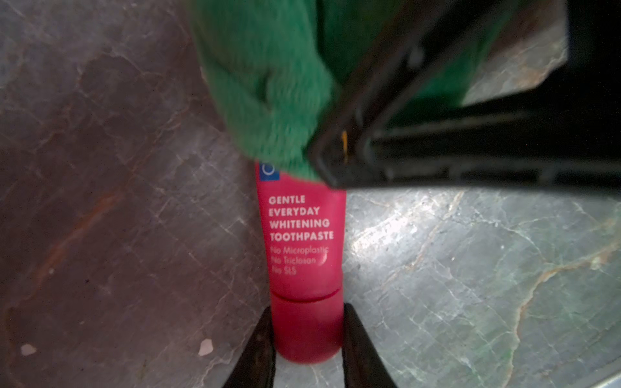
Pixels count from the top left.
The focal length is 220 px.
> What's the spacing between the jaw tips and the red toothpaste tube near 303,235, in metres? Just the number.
0.044
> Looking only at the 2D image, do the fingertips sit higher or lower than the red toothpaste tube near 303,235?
lower
